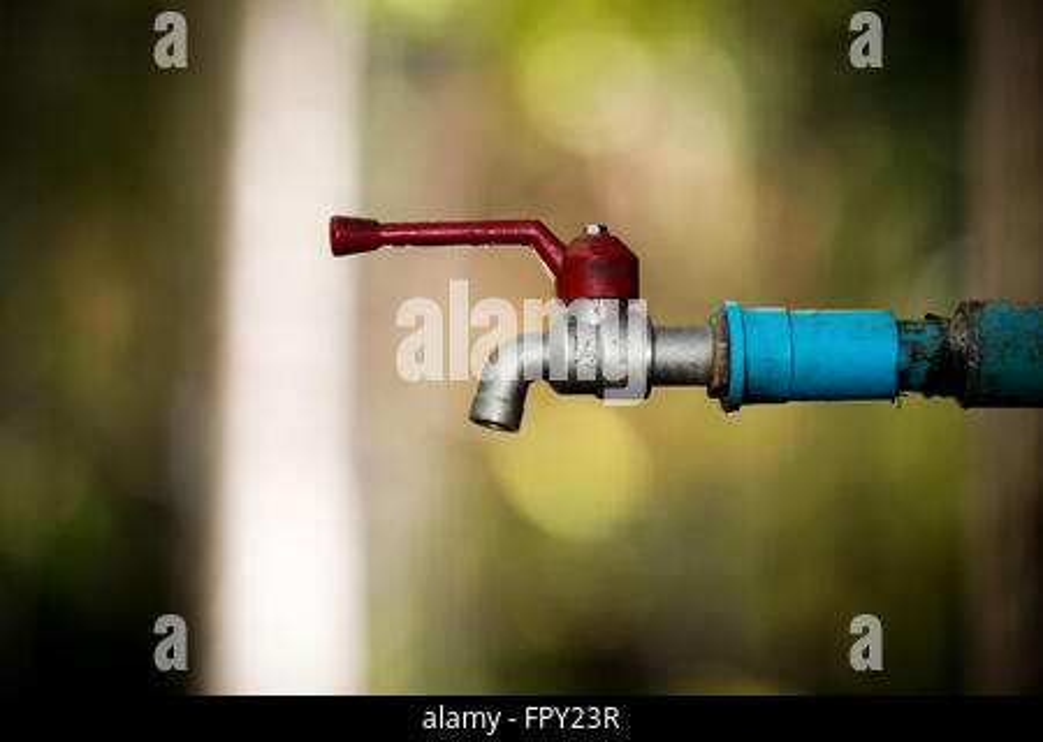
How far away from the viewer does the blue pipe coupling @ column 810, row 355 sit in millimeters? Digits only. 303
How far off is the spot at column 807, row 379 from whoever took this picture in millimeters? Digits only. 304
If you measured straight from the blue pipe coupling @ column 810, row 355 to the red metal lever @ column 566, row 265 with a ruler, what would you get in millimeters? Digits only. 77
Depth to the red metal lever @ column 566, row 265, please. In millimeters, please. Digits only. 314
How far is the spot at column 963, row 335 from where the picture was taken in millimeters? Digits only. 304
